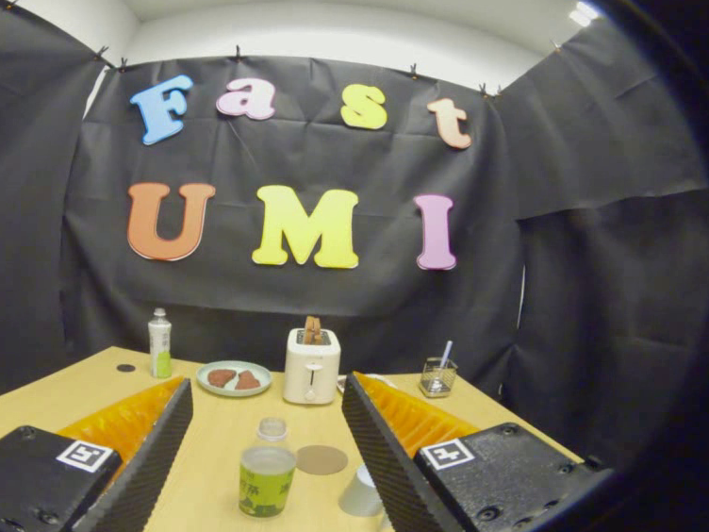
1. Length of the straight line joining the coaster at column 321, row 459 and the toaster at column 311, row 367?
A) 26.5 centimetres B) 98.5 centimetres C) 189.7 centimetres D) 51.1 centimetres
A) 26.5 centimetres
2. What's the depth to the juice bottle at column 267, row 478?
A) 31.9 centimetres B) 22.5 centimetres
B) 22.5 centimetres
3. Camera-to-coaster at column 321, row 459 range?
A) 85.2 centimetres B) 42.0 centimetres C) 59.8 centimetres D) 29.5 centimetres
B) 42.0 centimetres
